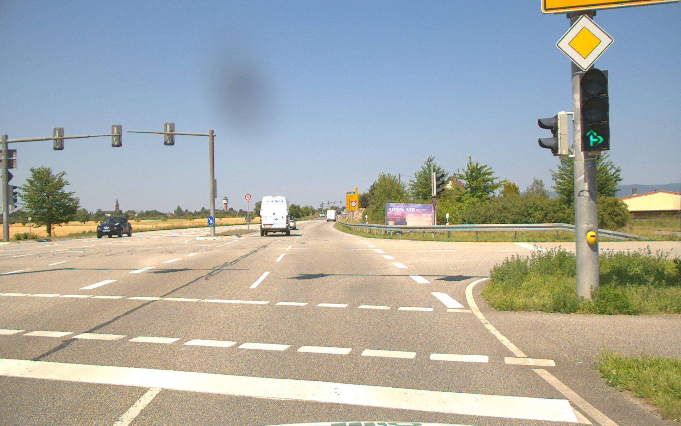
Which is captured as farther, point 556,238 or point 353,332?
point 556,238

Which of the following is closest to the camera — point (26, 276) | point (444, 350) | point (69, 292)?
point (444, 350)

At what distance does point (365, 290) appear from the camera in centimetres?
1088

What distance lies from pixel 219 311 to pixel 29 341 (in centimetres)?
266

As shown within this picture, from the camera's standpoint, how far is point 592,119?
838 cm

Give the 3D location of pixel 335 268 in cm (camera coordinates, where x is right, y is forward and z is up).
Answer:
(-28, 1505, -147)

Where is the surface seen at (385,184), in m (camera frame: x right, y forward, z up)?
(5.23, 75.58, 3.12)

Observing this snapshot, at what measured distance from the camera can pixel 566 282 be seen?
10702mm

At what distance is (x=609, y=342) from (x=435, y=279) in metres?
5.90

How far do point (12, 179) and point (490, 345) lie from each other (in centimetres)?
3792

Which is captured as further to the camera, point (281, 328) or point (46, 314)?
point (46, 314)

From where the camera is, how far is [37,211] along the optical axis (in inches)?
2508

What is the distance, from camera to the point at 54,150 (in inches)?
1447

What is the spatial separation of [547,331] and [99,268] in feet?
41.4

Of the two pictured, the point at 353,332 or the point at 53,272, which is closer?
the point at 353,332

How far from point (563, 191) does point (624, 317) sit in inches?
1368

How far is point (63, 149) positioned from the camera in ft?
121

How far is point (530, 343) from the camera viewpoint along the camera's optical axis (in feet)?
21.5

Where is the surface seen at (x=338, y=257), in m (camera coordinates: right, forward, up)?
(-0.25, 18.48, -1.48)

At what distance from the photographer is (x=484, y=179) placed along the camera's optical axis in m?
47.3

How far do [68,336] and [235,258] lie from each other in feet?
38.6

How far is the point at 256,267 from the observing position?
50.3 ft

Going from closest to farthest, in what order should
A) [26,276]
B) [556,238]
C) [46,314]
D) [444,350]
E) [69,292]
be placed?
1. [444,350]
2. [46,314]
3. [69,292]
4. [26,276]
5. [556,238]
